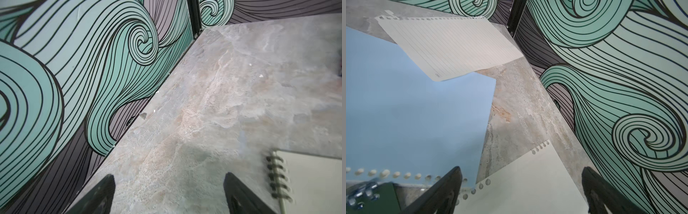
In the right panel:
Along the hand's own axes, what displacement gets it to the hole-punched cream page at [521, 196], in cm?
right 0.1 / down 9.8 / forward 3.7
